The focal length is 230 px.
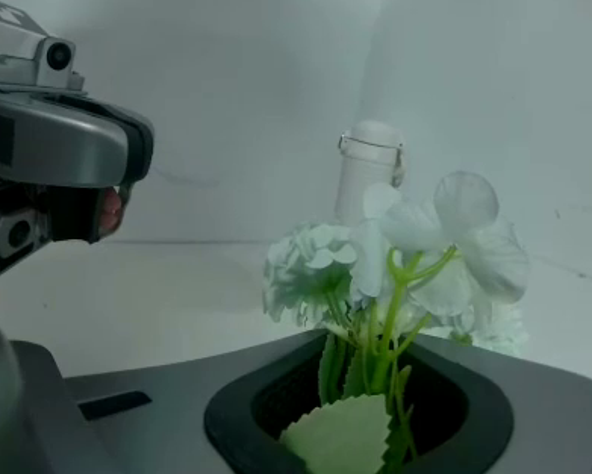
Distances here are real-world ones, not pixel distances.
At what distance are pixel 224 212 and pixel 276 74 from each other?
22.5 cm

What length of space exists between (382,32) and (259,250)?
41.0 centimetres

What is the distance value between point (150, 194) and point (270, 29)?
29.9cm

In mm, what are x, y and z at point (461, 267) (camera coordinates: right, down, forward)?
(73, 16, 85)

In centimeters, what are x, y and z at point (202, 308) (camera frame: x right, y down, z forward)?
(-10.4, 7.7, 25.3)

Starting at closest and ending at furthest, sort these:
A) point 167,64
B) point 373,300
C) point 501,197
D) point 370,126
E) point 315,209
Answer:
point 373,300 → point 501,197 → point 370,126 → point 167,64 → point 315,209

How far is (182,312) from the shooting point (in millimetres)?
243

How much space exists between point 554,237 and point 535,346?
84 millimetres

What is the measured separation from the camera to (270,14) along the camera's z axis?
0.260 metres

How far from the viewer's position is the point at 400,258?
3.63 inches

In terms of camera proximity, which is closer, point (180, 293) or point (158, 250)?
point (180, 293)

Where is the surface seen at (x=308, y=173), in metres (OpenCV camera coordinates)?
(0.018, -0.106, 0.377)

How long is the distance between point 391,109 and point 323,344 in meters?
0.295

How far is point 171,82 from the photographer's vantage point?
0.276 meters

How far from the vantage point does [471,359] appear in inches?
2.45

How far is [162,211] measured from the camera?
0.345 m

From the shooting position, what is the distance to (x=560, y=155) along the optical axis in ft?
0.268

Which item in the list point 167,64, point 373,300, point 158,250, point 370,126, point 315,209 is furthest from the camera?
point 315,209

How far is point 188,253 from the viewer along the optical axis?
0.347 meters

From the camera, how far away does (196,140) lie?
31.8cm

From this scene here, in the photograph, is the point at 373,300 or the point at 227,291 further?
the point at 227,291

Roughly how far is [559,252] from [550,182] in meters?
0.051

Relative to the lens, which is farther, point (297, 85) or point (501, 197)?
point (297, 85)
